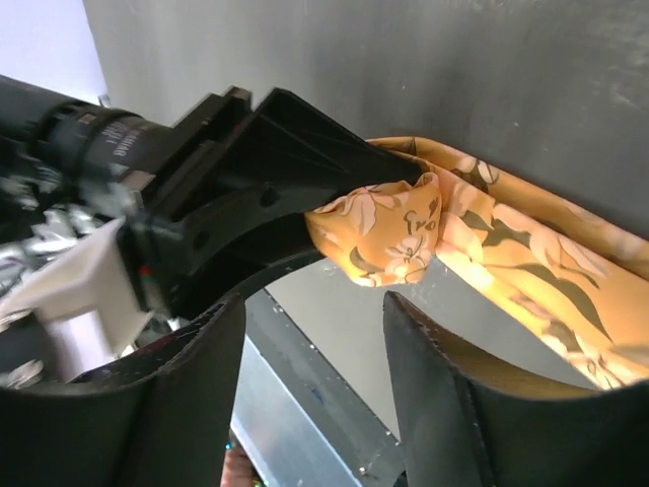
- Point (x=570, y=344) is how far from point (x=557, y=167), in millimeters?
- They're about 69mm apart.
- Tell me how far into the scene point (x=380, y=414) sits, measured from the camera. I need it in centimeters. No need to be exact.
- 32cm, roughly.
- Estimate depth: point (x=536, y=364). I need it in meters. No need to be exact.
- Around 0.18m.
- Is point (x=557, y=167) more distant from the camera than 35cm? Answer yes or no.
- No.
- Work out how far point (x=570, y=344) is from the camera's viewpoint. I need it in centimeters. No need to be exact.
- Somewhere near 16cm.
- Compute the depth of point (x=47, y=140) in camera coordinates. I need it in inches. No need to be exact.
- I'd estimate 6in.
